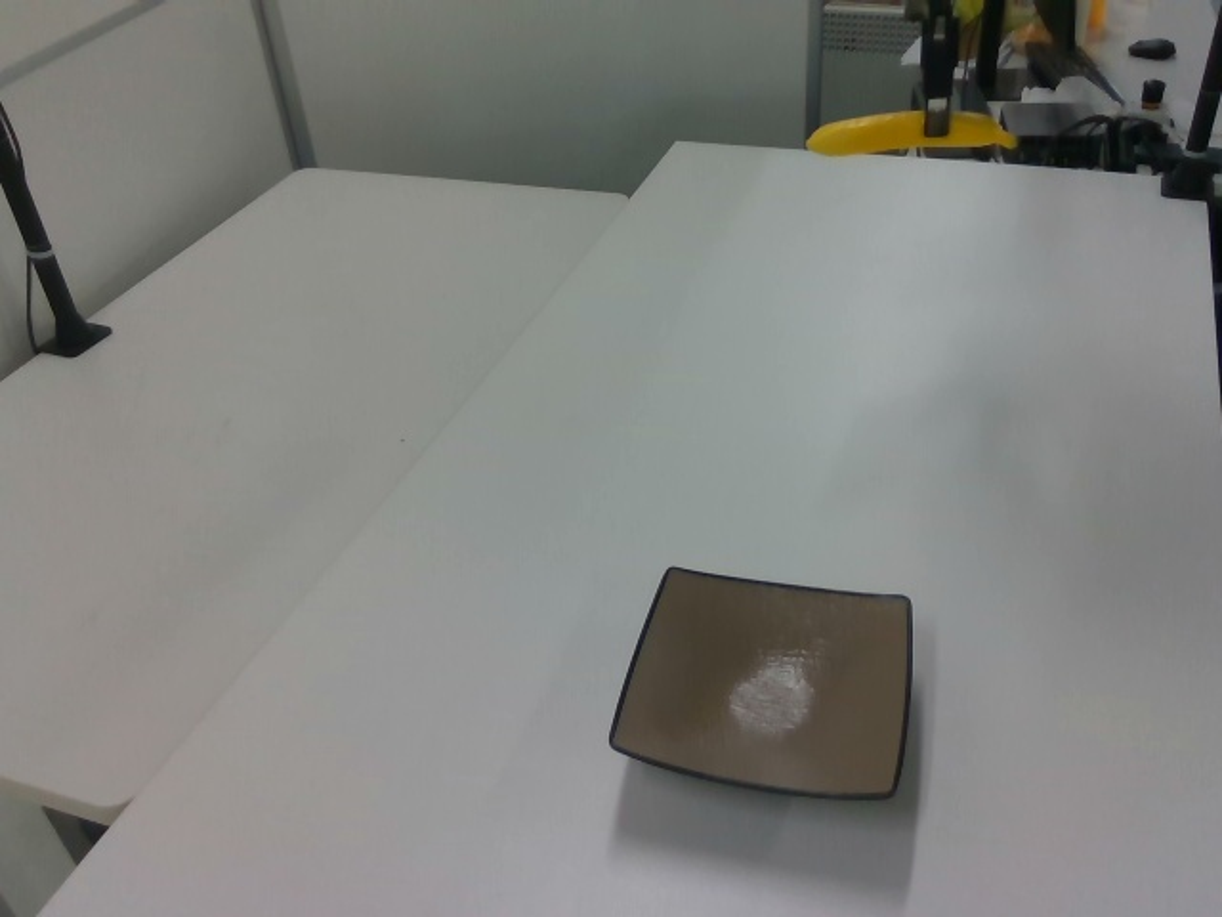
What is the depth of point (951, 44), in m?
1.06
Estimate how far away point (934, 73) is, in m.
1.08
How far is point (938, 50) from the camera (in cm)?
106.5
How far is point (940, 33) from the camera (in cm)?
107.2
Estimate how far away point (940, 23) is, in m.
1.08
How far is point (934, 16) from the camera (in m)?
1.08
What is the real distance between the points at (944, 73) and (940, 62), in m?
0.01
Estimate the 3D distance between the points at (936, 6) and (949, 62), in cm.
5.4
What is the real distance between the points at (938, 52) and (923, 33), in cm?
4.9
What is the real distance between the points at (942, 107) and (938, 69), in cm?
4.9
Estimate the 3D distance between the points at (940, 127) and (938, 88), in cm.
4.1
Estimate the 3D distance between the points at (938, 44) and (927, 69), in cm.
2.6
